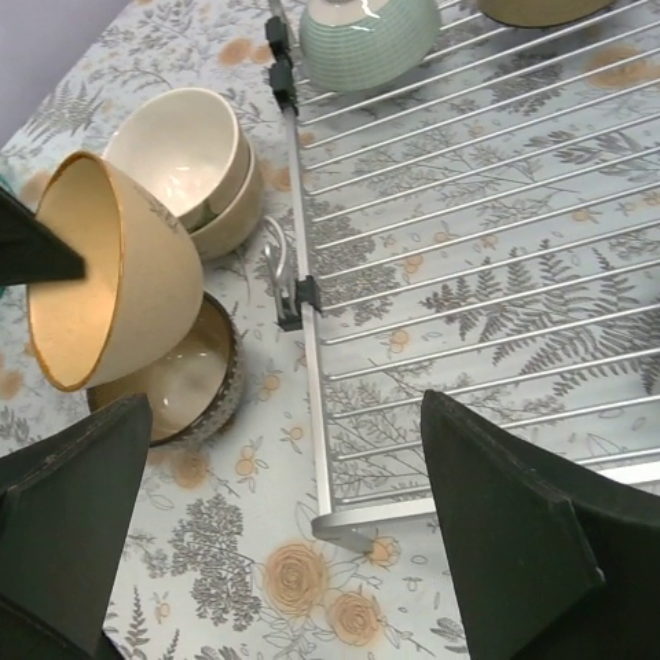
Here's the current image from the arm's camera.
(1) Given the gripper's current pointing direction, how far ahead of the fingertips is the cream bowl at 183,145?
[A] 26.5 inches
[B] 12.4 inches
[C] 2.7 inches
[D] 5.8 inches
Solution: [B]
(2) How far to the left or right of where the gripper is pointing is the dish rack at 498,206?
[A] 5.7 inches right
[B] 5.7 inches left
Solution: [A]
(3) Estimate how far from the lens the dish rack at 498,206 is.
[A] 28.4 inches
[B] 14.6 inches
[C] 107.4 inches
[D] 55.2 inches
Solution: [B]
(4) do i go right to grab the cream bowl at 183,145?
[A] No
[B] Yes
Solution: [A]
(5) gripper pushed 6.4 inches where it points... still short of the tan bowl at 128,294?
[A] Yes
[B] No
Solution: [B]
(6) Is the tan bowl at 128,294 leftward or rightward of the gripper?
[A] left
[B] right
Solution: [A]
